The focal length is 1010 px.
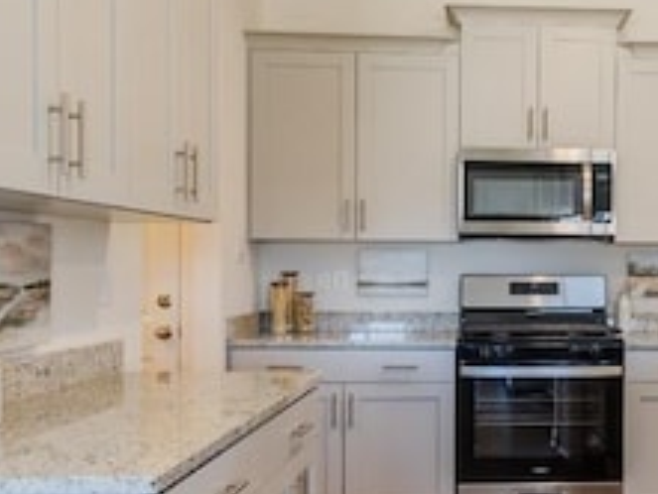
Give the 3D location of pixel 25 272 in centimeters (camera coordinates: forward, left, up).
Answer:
(278, 73, -7)

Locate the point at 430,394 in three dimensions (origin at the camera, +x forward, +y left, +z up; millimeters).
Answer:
(4411, -442, -643)

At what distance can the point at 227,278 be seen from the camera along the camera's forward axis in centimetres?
446

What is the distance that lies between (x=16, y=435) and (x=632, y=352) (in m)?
2.87

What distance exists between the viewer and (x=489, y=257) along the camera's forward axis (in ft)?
16.2

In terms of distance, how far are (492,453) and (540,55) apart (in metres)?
1.82

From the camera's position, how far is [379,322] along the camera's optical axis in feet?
16.3

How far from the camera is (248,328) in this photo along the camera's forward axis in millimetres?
4750

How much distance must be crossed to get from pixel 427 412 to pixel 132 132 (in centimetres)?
223

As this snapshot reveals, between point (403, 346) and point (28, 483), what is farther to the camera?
point (403, 346)

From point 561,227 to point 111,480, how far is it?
3.15 meters

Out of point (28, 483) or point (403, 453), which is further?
point (403, 453)

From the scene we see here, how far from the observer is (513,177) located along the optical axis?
179 inches

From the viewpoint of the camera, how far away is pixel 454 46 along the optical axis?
184 inches

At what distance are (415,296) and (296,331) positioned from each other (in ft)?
1.97

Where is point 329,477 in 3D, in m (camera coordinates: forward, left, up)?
(4.48, -0.01, -1.01)

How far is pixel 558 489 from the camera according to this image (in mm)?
4241

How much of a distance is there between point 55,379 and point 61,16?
3.40ft

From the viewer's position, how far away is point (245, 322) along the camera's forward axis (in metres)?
4.72

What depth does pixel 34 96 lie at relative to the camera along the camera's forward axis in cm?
212
